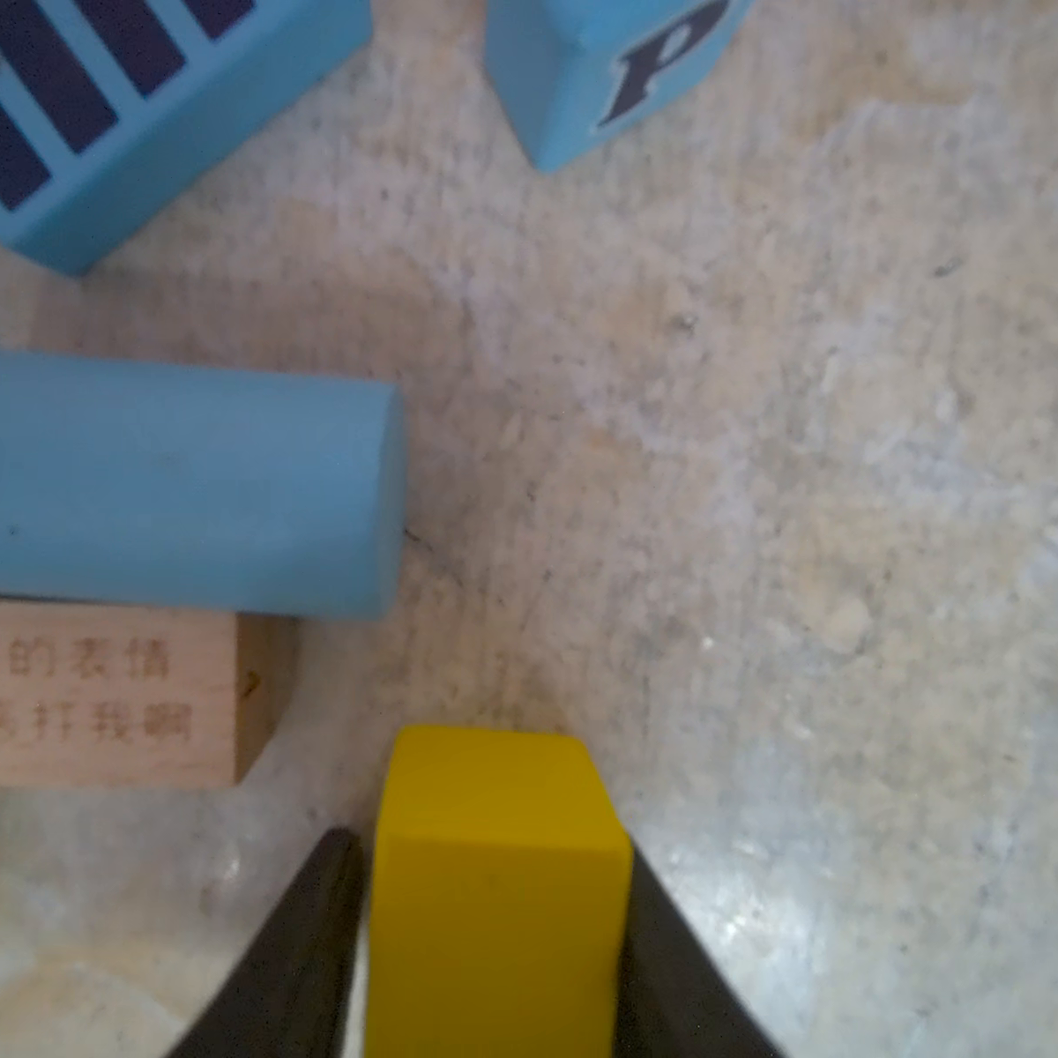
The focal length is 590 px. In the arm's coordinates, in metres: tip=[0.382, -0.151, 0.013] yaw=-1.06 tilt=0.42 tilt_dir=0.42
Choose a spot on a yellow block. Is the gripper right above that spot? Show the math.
Yellow block: at (504, 846)
Spot straight below the gripper: (470, 859)
Error right in the image: about 0.003 m
Error up in the image: about 0.016 m
Image right, in the arm's axes = (cos(yaw), sin(yaw)) = (cos(-1.06), sin(-1.06)) = (0.489, -0.872)
Image up, in the arm's axes = (-sin(yaw), cos(yaw)) = (0.872, 0.489)
Move = error right * image right + error up * image up = 0.003 * (0.489, -0.872) + 0.016 * (0.872, 0.489) = (0.015, 0.005) m
Goal = tip + move = (0.382, -0.151) + (0.015, 0.005) = (0.397, -0.146) m
Length of the move = sqrt(0.015^2 + 0.005^2) = 0.016 m
Lined up (within 0.02 m)? 0.016 < 0.02, so yes
